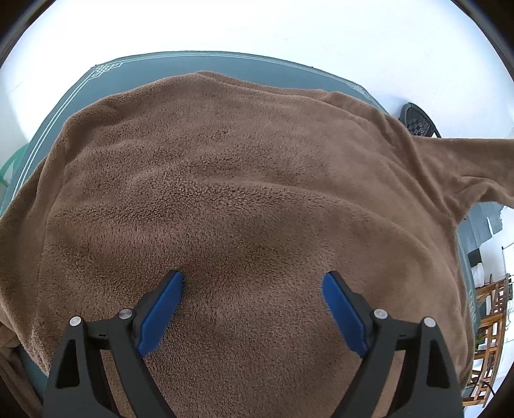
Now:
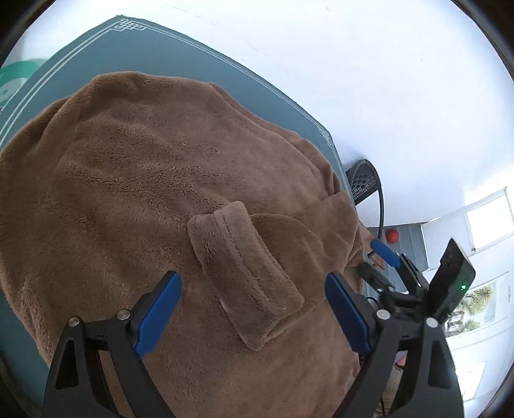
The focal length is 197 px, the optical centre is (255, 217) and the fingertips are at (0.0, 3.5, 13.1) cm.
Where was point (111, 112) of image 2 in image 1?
[95, 143]
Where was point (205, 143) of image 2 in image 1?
[208, 129]
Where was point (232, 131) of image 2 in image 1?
[242, 107]
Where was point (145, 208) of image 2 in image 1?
[137, 224]
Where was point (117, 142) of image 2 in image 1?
[103, 167]
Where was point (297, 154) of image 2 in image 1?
[333, 109]
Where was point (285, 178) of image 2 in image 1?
[329, 138]
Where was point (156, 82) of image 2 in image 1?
[132, 95]
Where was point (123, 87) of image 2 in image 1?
[99, 115]
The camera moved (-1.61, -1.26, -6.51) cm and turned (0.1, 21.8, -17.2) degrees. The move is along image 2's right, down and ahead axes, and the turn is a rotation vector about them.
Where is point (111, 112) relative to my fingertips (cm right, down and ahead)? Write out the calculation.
Same point in image 1: (95, 143)
Lens distortion: too large to triangulate
Depth by eye ≈ 13.0 cm
Right of the camera ≈ -13.8 cm
Down from the camera ≈ -10.1 cm
From the fingertips = (right, down, depth) - fingertips = (-13.8, -10.1, 13.0) - (0.0, 3.5, 13.1) = (-13.8, -13.6, -0.1) cm
Is that point where the fingertips would close? no
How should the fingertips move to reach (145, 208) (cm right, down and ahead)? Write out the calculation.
Same point in image 1: (137, 224)
Lens distortion: significant, but it mostly cancels in the depth
Without the rotation = (137, 224) rotated by (-0.1, -21.8, 17.2) degrees = (3, 163)
Shift in x = 3 - 145 = -142 px
Pixels from centre = 3 - 255 = -252 px
Depth = (focal length × move right - pixels from centre × move ahead) / shift = (197 × (-1.61) - (-252) × (-6.51)) / (-142) = (-317.17 - 1640.52) / (-142) = -1957.69 / (-142) = 13.8 cm
Right of the camera ≈ -8.7 cm
Down from the camera ≈ -0.8 cm
From the fingertips = (right, down, depth) - fingertips = (-8.7, -0.8, 13.8) - (0.0, 3.5, 13.1) = (-8.7, -4.3, 0.7) cm
Is that point where the fingertips would close? no
